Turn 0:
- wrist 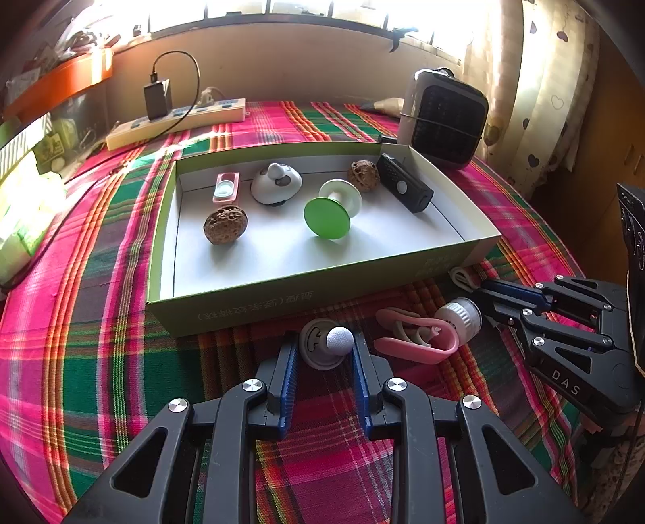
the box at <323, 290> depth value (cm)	13
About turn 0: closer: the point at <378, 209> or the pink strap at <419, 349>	pink strap at <419, 349>
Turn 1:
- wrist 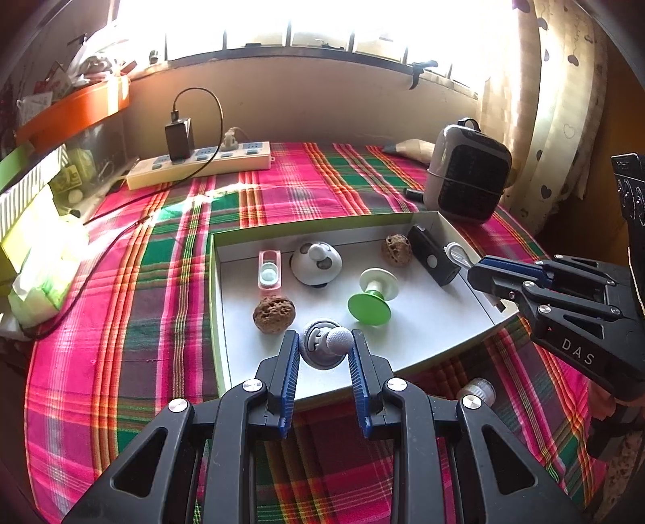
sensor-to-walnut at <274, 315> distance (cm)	16
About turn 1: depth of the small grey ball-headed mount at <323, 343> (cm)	11
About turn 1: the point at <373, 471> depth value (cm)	12
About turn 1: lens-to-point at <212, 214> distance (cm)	27
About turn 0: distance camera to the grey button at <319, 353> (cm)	12
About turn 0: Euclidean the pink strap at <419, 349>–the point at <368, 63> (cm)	62
